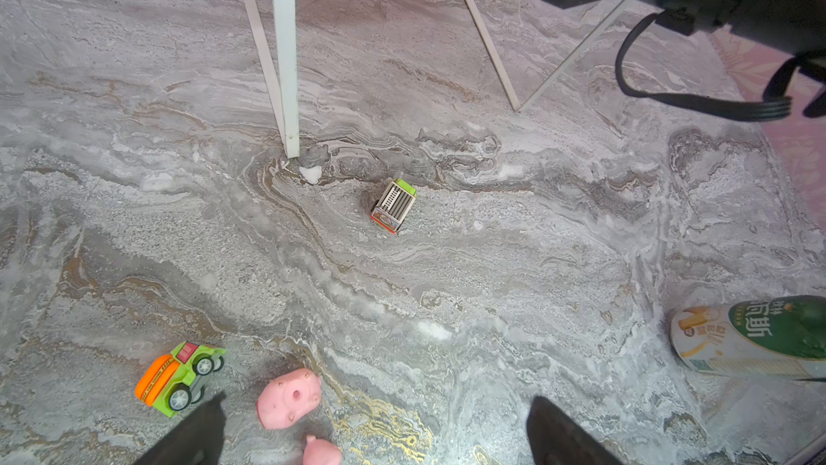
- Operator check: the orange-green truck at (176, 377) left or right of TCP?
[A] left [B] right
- A
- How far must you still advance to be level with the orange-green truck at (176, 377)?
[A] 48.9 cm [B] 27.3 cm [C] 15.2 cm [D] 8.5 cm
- D
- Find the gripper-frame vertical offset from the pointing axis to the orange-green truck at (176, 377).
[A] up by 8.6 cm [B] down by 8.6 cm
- B
